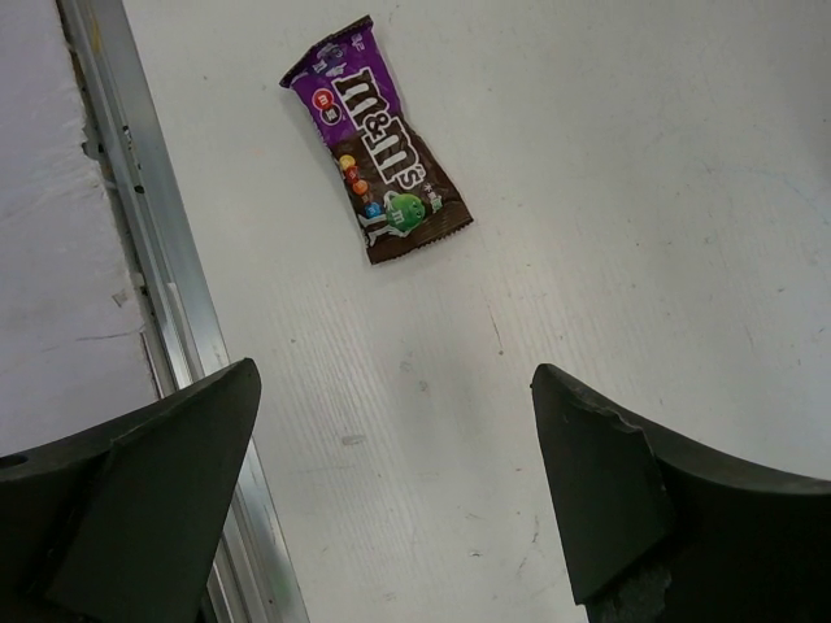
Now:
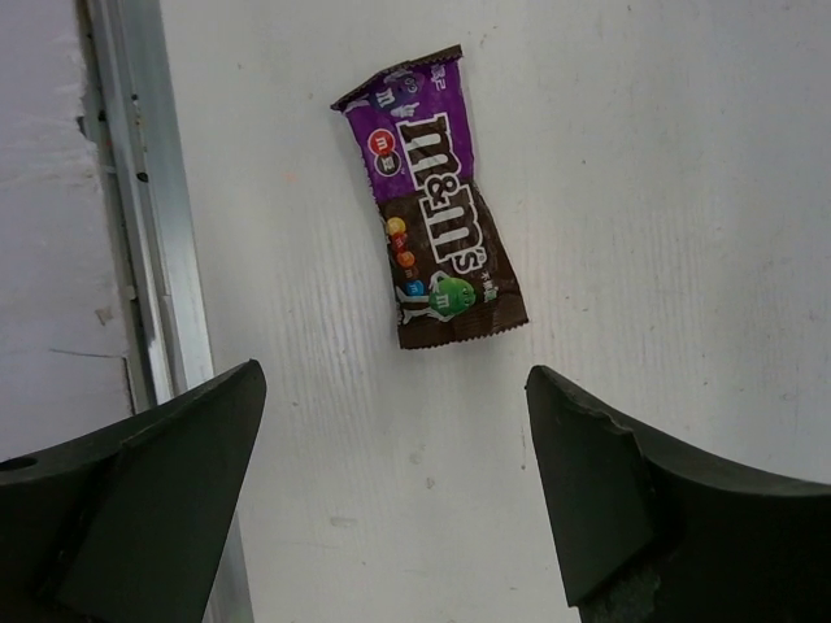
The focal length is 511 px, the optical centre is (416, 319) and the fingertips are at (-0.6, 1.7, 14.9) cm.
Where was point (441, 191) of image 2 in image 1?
[377, 126]
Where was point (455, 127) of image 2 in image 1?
[378, 77]
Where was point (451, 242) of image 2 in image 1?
[393, 165]
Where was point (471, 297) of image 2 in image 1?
[421, 209]
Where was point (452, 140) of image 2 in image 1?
[378, 87]
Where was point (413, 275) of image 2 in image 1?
[369, 199]
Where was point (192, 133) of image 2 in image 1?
[175, 142]
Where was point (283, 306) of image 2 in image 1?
[269, 258]
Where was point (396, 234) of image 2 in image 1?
[349, 168]
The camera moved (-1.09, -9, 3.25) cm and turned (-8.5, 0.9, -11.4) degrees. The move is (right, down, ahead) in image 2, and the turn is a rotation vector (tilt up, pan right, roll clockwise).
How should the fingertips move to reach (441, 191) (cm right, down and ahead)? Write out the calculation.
Match in image 1: (377, 126)
Lens distortion: small
Corrected for the turn = (377, 126) rotated by (8.5, -0.9, 11.4) degrees = (416, 29)
Parallax in y = 29 - 191 = -162 px
Pixels from centre = 29 - 319 = -290 px
Depth = (focal length · move down - pixels from centre · move ahead) / parallax = (511 · (-9) - (-290) · 3.25) / (-162) = (-4599 - (-942.5)) / (-162) = -3656.5 / (-162) = 22.6 cm
Right of the camera = (x - centre x) · depth / focal length = (441 - 416) · 22.6 / 511 = 1.1 cm
Down from the camera = (y - centre y) · depth / focal length = (191 - 319) · 22.6 / 511 = -5.7 cm
From the fingertips = (right, down, depth) - fingertips = (1.1, -5.7, 22.6) - (-0.6, 1.7, 14.9) = (1.7, -7.4, 7.7) cm
Between the fingers? no
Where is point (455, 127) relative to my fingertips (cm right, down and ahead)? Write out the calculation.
Match in image 1: (378, 77)
Lens distortion: small
Corrected for the turn = (378, 77) rotated by (8.5, -0.9, 11.4) degrees = (427, -27)
Parallax in y = -27 - 127 = -154 px
Pixels from centre = -27 - 319 = -346 px
Depth = (focal length · move down - pixels from centre · move ahead) / parallax = (511 · (-9) - (-346) · 3.25) / (-154) = (-4599 - (-1124.5)) / (-154) = -3474.5 / (-154) = 22.6 cm
Right of the camera = (x - centre x) · depth / focal length = (455 - 416) · 22.6 / 511 = 1.7 cm
Down from the camera = (y - centre y) · depth / focal length = (127 - 319) · 22.6 / 511 = -8.5 cm
From the fingertips = (right, down, depth) - fingertips = (1.7, -8.5, 22.6) - (-0.6, 1.7, 14.9) = (2.3, -10.2, 7.7) cm
Between the fingers? no
